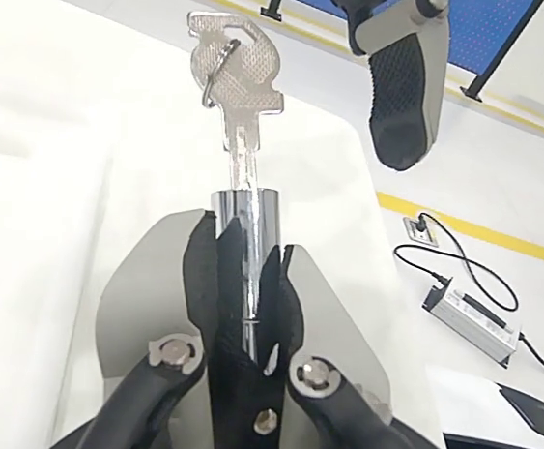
(1) Checking: how far is the spot at pixel [298, 162] from my camera right now? (in meters)
Solution: About 0.52 m
(2) Find the distance between the silver key at [233, 71] and the camera. (in meters)
Solution: About 0.13 m
(3) Report the depth value at the spot at pixel [540, 140]. (in meters)
Solution: About 3.04 m
